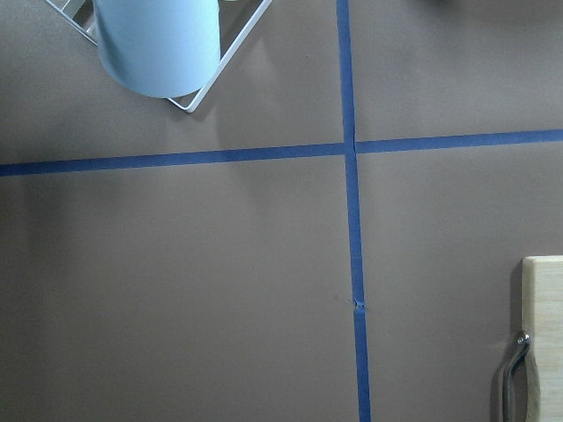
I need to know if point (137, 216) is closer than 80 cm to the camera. yes
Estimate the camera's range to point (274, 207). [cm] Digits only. 35.2
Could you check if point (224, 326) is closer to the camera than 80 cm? yes
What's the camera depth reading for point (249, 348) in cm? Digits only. 35.6
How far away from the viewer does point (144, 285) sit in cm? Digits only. 35.6
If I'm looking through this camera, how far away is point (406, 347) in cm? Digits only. 35.3
